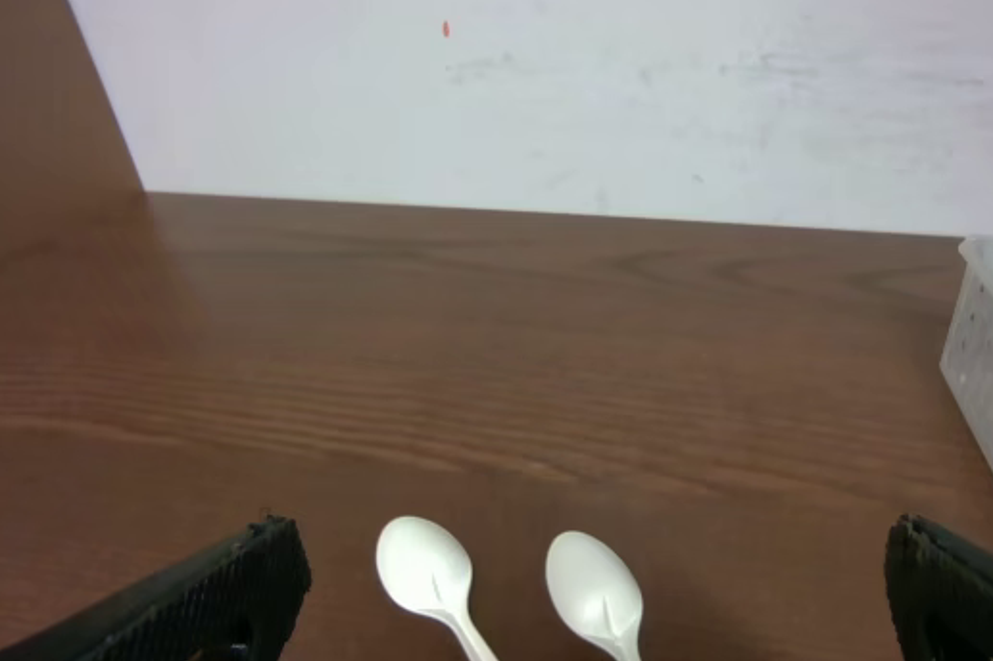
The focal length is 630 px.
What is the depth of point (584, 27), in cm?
51.2
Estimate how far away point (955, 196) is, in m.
0.56
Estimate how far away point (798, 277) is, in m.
0.51
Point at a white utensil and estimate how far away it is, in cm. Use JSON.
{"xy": [594, 590], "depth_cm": 26.7}
